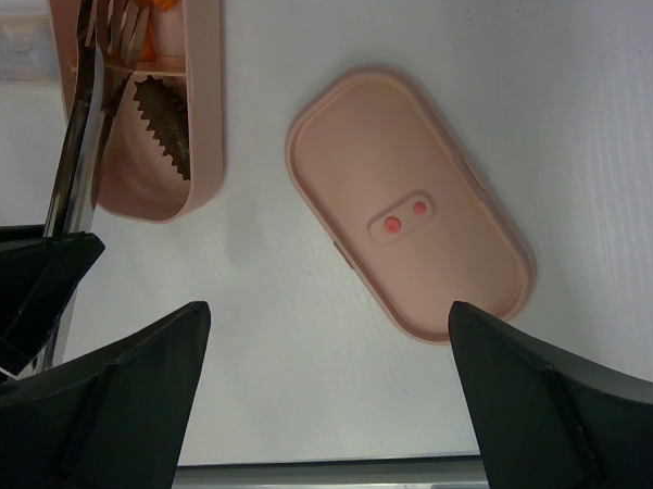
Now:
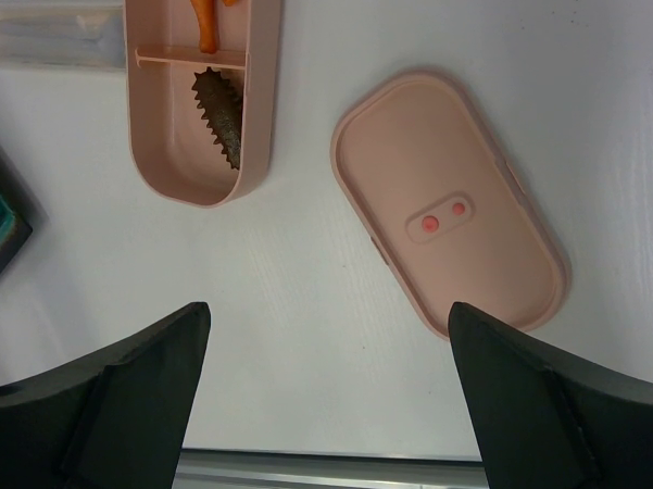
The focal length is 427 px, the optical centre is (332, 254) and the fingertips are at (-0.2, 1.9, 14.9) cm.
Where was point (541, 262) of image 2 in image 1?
[506, 256]
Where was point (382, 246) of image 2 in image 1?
[346, 250]
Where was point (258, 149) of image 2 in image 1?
[209, 158]
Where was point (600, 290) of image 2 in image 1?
[565, 280]
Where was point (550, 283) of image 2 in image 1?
[516, 276]
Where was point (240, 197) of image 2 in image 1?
[195, 209]
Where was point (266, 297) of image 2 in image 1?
[233, 309]
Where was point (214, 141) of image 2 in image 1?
[163, 153]
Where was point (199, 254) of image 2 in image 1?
[159, 271]
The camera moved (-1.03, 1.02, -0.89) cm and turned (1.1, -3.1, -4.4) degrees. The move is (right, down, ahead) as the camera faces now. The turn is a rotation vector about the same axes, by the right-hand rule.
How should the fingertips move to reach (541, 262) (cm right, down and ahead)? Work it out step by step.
Same point in image 1: (506, 256)
Lens distortion: small
Corrected for the turn = (506, 256) rotated by (-1.1, 3.1, 4.4) degrees = (533, 279)
Parallax in y = 279 - 262 = 17 px
Pixels from centre = 279 - 254 = 25 px
Depth = (focal length * move down - pixels from centre * move ahead) / parallax = (427 * 1.02 - 25 * (-0.89)) / 17 = (435.54 - (-22.25)) / 17 = 457.79 / 17 = 26.9 cm
Right of the camera = (x - centre x) * depth / focal length = (541 - 332) * 26.9 / 427 = 13.2 cm
Down from the camera = (y - centre y) * depth / focal length = (262 - 254) * 26.9 / 427 = 0.5 cm
From the fingertips = (right, down, depth) - fingertips = (13.2, 0.5, 26.9) - (-0.2, 1.9, 14.9) = (13.4, -1.4, 12.0) cm
Would closing now pinch that exact spot? no
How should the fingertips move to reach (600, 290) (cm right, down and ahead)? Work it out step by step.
Same point in image 1: (565, 280)
Lens distortion: small
Corrected for the turn = (565, 280) rotated by (-1.1, 3.1, 4.4) degrees = (593, 309)
Parallax in y = 309 - 290 = 19 px
Pixels from centre = 309 - 254 = 55 px
Depth = (focal length * move down - pixels from centre * move ahead) / parallax = (427 * 1.02 - 55 * (-0.89)) / 19 = (435.54 - (-48.95)) / 19 = 484.49 / 19 = 25.5 cm
Right of the camera ~ 16.2 cm
Down from the camera ~ 2.2 cm
From the fingertips = (right, down, depth) - fingertips = (16.2, 2.2, 25.5) - (-0.2, 1.9, 14.9) = (16.4, 0.3, 10.6) cm
Would closing now pinch that exact spot? no
